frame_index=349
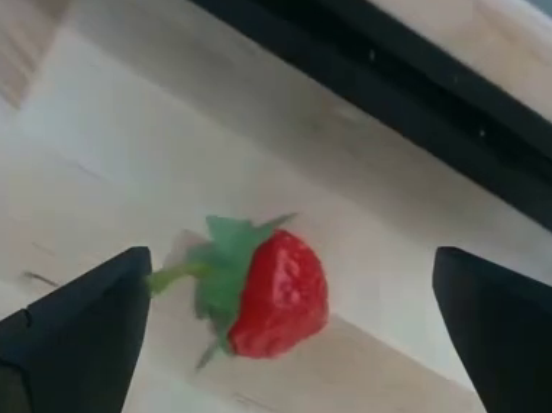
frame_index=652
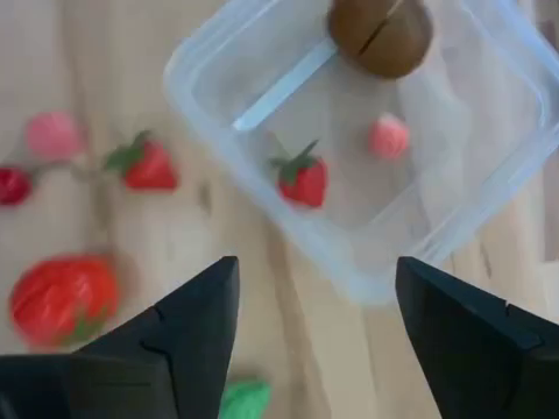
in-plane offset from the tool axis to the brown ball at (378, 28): 41 mm to the right / 79 mm up.
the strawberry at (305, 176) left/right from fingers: 3 mm to the left.
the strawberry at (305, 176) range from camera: 254 mm.
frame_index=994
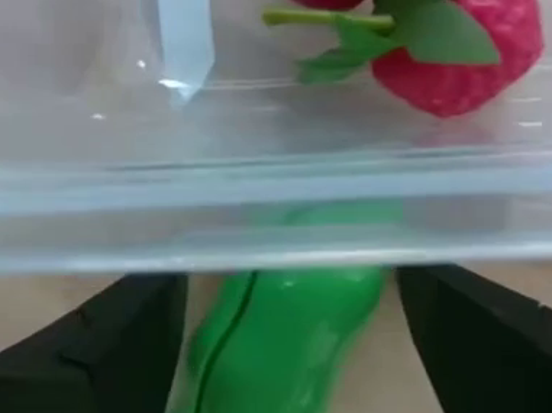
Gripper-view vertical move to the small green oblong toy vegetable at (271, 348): Down.
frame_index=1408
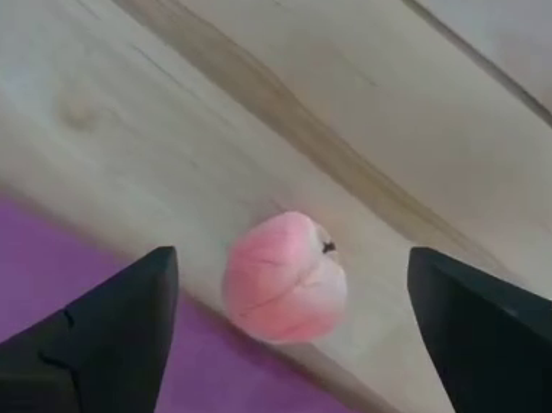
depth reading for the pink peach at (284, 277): 116 mm.
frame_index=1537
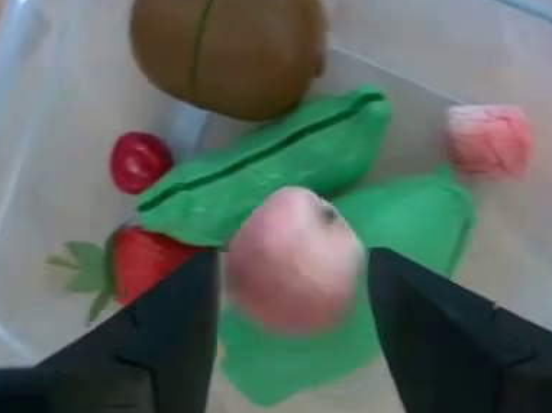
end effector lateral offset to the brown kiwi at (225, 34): 23 mm to the left.
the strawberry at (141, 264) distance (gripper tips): 87 mm.
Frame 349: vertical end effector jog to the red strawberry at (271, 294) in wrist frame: 21 mm down.
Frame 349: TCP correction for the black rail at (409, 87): 27 mm to the right / 37 mm up.
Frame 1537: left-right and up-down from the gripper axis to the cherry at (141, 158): 58 mm to the left / 4 mm up.
